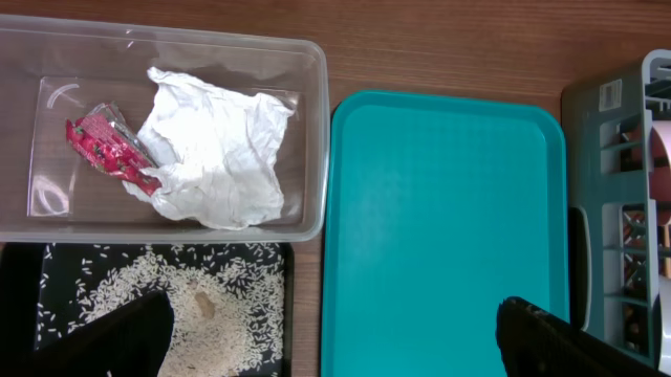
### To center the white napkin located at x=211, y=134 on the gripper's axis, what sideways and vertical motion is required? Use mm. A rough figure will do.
left: 138, down: 37

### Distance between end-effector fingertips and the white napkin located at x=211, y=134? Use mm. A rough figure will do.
322

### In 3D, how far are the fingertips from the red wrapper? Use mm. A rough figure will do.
356

